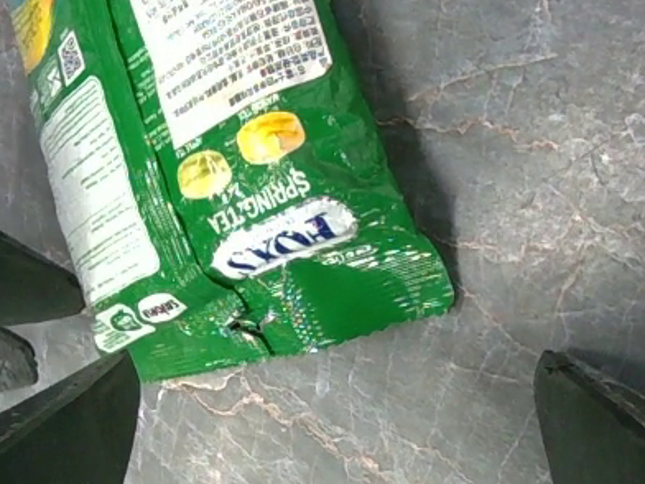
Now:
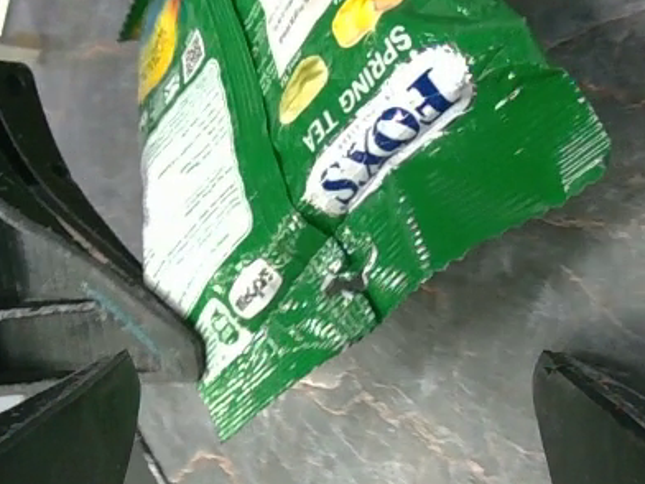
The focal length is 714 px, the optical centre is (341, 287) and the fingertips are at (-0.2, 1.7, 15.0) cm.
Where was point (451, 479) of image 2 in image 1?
[345, 475]
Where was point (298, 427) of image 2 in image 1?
[180, 427]
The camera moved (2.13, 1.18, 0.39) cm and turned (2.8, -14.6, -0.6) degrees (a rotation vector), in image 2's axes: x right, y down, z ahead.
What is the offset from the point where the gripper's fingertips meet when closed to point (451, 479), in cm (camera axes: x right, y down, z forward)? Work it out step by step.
Match in image 1: (345, 475)
Lens distortion: small
Without the rotation = (345, 475) rotated by (-2.8, 14.6, 0.6) degrees = (530, 521)
Parallax in x = 530 - 451 = 79 px
Pixels from centre = 530 - 341 = 189 px
Depth = (focal length * move right - pixels from centre * move ahead) / parallax = (714 * 2.13 - 189 * 0.39) / 79 = (1520.82 - 73.71) / 79 = 1447.11 / 79 = 18.3 cm
Right of the camera = (x - centre x) * depth / focal length = (451 - 341) * 18.3 / 714 = 2.8 cm
Down from the camera = (y - centre y) * depth / focal length = (479 - 287) * 18.3 / 714 = 4.9 cm
Offset = (right, down, depth) - fingertips = (2.8, 4.9, 18.3) - (-0.2, 1.7, 15.0) = (3.0, 3.2, 3.3) cm
Is that point where the fingertips would close? no
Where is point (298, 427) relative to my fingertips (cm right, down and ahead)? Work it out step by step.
Match in image 1: (180, 427)
Lens distortion: small
Without the rotation = (180, 427) rotated by (-2.8, 14.6, 0.6) degrees = (362, 459)
Parallax in x = 362 - 298 = 64 px
Pixels from centre = 362 - 341 = 21 px
Depth = (focal length * move right - pixels from centre * move ahead) / parallax = (714 * 2.13 - 21 * 0.39) / 64 = (1520.82 - 8.19) / 64 = 1512.63 / 64 = 23.6 cm
Right of the camera = (x - centre x) * depth / focal length = (298 - 341) * 23.6 / 714 = -1.4 cm
Down from the camera = (y - centre y) * depth / focal length = (427 - 287) * 23.6 / 714 = 4.6 cm
Offset = (right, down, depth) - fingertips = (-1.4, 4.6, 23.6) - (-0.2, 1.7, 15.0) = (-1.2, 2.9, 8.6) cm
Is that point where the fingertips would close? no
